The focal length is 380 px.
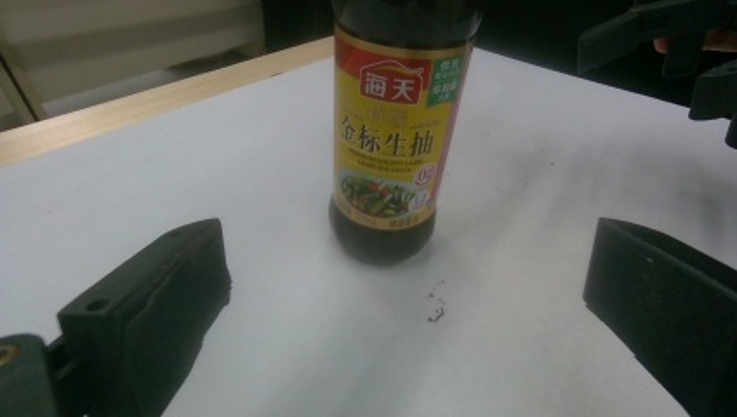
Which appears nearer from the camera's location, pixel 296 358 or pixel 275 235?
pixel 296 358

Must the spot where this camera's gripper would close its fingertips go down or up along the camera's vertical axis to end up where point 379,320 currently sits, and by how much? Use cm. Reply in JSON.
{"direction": "down", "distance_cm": 5.3}

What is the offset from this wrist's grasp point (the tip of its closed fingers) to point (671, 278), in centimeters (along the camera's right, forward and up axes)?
(3.8, -5.5, -0.3)

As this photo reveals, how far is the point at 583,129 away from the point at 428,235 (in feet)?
0.88

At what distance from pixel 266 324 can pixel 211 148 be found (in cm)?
17.8

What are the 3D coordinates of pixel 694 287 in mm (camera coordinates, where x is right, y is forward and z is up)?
(48, 55, -12)

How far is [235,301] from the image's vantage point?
0.20m

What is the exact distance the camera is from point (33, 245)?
22.3cm

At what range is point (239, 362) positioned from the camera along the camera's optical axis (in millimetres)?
180

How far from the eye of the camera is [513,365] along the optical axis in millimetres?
189

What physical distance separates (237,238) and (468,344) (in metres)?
0.15

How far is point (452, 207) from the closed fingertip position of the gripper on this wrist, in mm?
174

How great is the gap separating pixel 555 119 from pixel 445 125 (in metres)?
0.29

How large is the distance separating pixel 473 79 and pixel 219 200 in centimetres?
34.9

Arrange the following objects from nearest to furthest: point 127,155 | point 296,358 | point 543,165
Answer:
point 296,358 → point 127,155 → point 543,165

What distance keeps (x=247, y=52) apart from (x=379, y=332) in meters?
1.90

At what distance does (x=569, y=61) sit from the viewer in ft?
1.86

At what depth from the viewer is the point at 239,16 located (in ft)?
5.27

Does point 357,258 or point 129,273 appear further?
point 357,258

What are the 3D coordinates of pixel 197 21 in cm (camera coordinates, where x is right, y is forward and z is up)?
(-67.3, 146.9, 73.5)

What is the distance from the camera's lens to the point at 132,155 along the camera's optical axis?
29.7cm

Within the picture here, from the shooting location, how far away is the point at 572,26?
546 millimetres

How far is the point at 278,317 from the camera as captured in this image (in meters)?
0.20

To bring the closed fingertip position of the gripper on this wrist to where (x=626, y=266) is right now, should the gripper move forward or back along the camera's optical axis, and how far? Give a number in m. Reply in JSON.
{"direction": "back", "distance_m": 0.046}

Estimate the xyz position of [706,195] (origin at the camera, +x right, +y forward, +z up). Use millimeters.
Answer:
(284, 315, 11)

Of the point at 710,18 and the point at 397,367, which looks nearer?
the point at 397,367

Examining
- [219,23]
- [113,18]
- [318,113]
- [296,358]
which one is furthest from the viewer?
[219,23]
